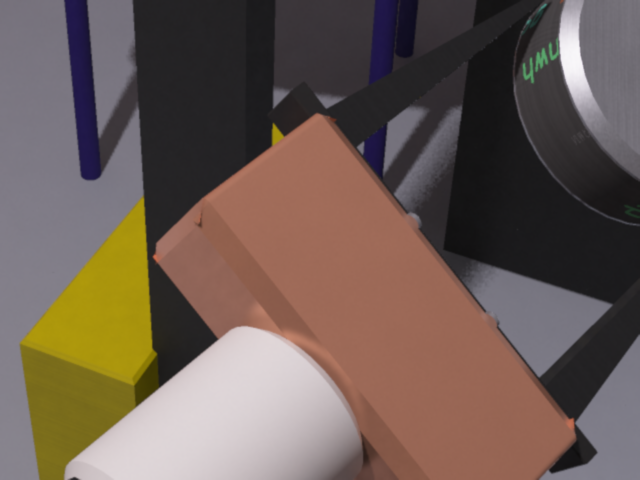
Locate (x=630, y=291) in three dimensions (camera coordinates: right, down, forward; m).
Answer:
(0.094, 0.016, 0.428)

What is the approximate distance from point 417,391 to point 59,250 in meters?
1.485

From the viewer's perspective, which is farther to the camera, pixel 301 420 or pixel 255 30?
pixel 255 30

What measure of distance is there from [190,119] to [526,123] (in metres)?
0.647

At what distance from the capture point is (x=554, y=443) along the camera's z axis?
37.4 cm

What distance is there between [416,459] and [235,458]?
0.164ft

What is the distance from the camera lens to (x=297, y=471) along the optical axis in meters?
0.341

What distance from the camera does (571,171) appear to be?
0.437 metres

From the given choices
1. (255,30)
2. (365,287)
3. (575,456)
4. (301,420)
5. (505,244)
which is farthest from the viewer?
(505,244)

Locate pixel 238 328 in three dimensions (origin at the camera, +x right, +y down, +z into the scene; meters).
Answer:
(-0.021, 0.023, 0.364)

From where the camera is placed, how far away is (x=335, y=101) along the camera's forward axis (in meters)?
2.062

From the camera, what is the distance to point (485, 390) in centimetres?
37.1

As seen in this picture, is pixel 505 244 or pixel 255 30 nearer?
pixel 255 30

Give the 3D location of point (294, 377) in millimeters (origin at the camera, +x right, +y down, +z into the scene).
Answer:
(-6, 34, 347)

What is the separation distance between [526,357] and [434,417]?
1.357 metres

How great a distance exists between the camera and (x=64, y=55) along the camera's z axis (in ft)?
6.956

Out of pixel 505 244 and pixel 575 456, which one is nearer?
pixel 575 456

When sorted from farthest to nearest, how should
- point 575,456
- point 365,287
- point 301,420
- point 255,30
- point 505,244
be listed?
1. point 505,244
2. point 255,30
3. point 575,456
4. point 365,287
5. point 301,420

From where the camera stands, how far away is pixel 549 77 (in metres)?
0.430

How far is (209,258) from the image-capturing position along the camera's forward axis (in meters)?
0.362

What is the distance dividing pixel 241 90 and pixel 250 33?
0.047m

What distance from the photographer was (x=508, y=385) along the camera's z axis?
0.374 m

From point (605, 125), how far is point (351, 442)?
132 millimetres
